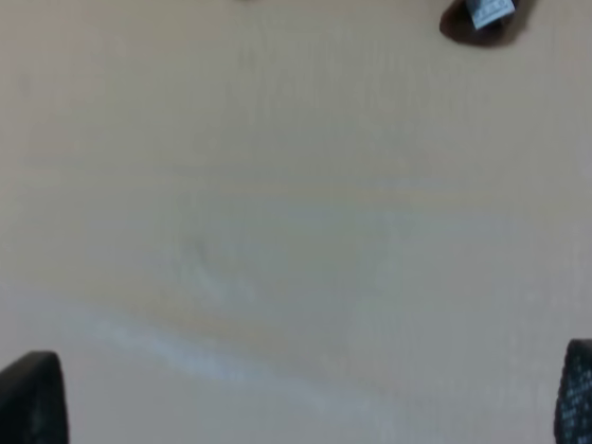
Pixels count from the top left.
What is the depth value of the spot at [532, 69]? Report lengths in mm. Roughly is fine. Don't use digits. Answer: four hundred thirty millimetres
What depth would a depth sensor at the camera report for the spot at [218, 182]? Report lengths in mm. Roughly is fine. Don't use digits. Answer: four hundred thirty-six millimetres
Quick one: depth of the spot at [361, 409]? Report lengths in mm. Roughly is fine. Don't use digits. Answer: three hundred ninety-six millimetres
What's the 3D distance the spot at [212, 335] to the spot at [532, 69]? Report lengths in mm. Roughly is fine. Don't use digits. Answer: two hundred seventy-two millimetres
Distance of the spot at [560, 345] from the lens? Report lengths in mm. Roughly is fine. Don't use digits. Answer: three hundred ninety-two millimetres
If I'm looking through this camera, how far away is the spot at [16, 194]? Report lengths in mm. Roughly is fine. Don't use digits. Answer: four hundred forty-eight millimetres
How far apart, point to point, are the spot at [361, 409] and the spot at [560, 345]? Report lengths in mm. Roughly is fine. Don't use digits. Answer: one hundred twenty-six millimetres
